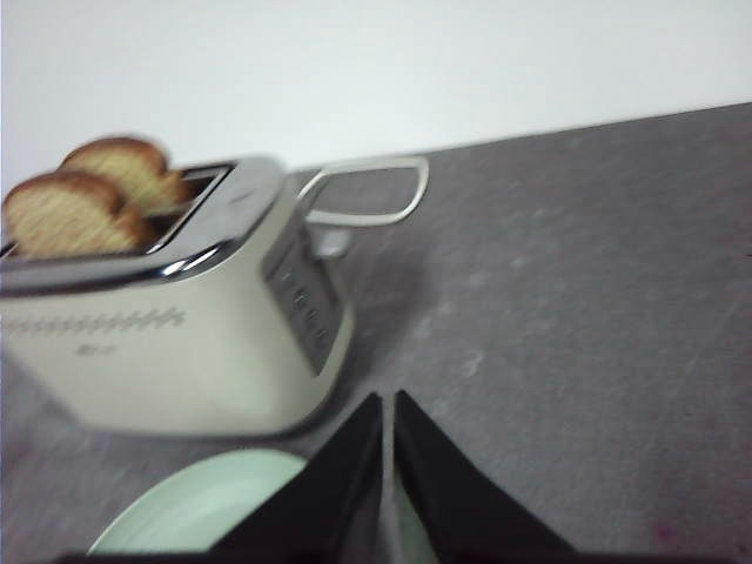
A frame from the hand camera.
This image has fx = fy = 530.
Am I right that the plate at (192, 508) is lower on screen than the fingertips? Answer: Yes.
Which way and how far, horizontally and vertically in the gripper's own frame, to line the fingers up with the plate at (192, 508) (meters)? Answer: Go 0.138 meters left and 0.216 meters down.
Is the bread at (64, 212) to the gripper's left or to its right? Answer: Left for the bread at (64, 212).
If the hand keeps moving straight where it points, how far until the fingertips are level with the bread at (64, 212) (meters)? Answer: Roughly 0.242 meters.
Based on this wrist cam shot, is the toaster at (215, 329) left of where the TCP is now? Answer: yes
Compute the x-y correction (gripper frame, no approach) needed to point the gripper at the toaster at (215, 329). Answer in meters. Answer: Go 0.108 meters left and 0.078 meters down.
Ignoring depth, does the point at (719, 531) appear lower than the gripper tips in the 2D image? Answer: Yes.
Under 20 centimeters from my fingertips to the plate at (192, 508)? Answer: no
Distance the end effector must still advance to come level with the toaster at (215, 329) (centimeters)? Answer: About 19.7 centimeters along the axis.
